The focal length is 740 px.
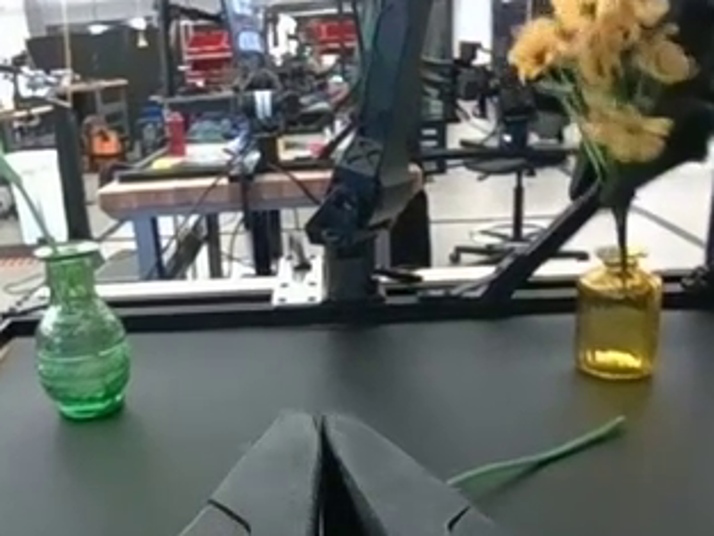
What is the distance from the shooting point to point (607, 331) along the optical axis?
0.60 metres

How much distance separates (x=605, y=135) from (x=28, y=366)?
55.0 cm

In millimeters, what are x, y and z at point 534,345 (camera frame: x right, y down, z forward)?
(157, 71, 689)

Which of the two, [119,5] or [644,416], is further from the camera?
[119,5]

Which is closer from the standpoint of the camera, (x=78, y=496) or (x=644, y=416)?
(x=78, y=496)

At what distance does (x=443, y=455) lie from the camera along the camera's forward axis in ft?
1.67

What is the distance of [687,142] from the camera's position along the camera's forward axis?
55.6 centimetres

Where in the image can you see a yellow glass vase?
[617,315]

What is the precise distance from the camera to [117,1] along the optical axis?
4.61 metres

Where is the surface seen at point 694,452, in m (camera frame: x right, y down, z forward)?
(0.217, 0.121, 0.504)

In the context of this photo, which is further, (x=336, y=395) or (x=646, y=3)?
(x=336, y=395)

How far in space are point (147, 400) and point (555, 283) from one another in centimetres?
43.8

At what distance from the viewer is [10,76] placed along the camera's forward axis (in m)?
4.64

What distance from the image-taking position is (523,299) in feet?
2.55

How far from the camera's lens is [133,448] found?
0.53 metres

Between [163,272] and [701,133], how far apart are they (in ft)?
5.35

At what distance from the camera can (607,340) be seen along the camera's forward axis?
607 millimetres

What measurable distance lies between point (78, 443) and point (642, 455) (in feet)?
1.31
